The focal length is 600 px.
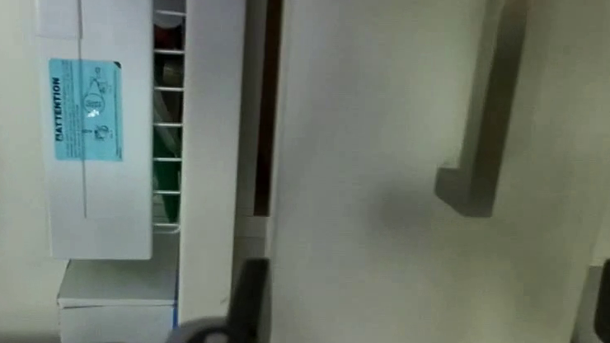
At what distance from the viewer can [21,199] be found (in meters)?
1.034

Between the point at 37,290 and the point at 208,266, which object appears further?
the point at 37,290

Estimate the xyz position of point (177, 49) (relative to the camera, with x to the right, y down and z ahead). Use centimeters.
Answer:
(-12.1, -11.5, 59.0)

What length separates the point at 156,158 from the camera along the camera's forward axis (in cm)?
60.1

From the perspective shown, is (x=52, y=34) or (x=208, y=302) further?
(x=52, y=34)

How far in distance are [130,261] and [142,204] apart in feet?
0.313

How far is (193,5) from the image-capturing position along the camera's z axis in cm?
39.1

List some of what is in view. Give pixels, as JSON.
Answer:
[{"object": "open drawer", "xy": [379, 145]}]

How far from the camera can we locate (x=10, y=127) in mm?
1000

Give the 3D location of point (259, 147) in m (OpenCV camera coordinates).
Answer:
(-0.033, -0.017, 0.444)

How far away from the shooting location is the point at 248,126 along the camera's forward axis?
0.432m

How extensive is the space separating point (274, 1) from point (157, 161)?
0.257 metres

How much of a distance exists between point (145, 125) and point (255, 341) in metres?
0.491

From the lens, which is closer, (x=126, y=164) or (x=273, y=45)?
(x=273, y=45)

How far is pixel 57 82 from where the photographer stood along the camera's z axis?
1.825 feet

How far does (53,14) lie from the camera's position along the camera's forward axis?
0.540 meters

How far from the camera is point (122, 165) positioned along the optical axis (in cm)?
59.0

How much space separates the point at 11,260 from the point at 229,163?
2.629 feet
